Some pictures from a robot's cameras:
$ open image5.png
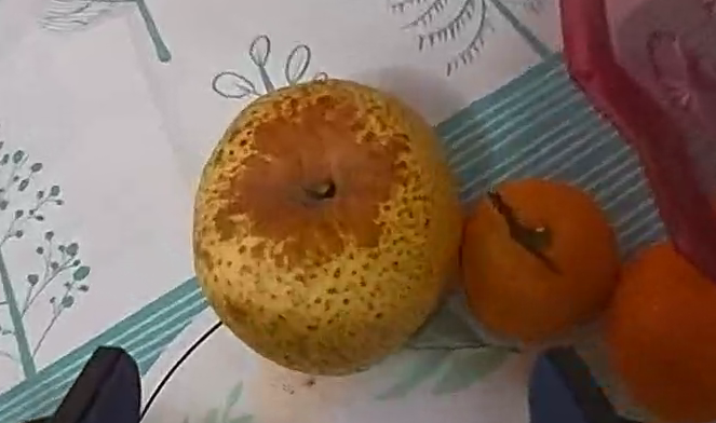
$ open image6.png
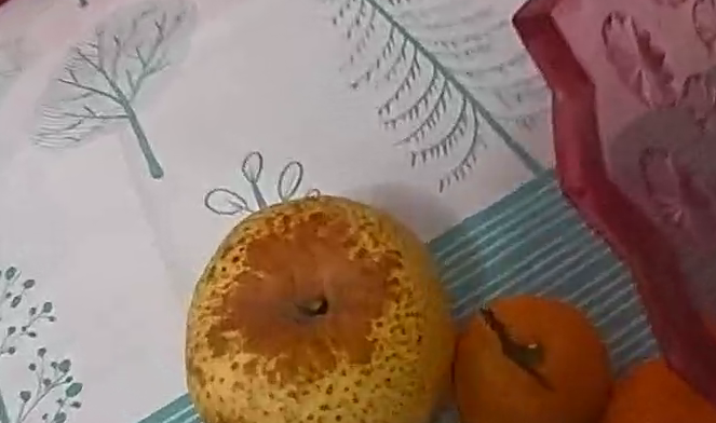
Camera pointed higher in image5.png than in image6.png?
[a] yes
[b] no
b
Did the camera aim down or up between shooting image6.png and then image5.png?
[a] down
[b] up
a
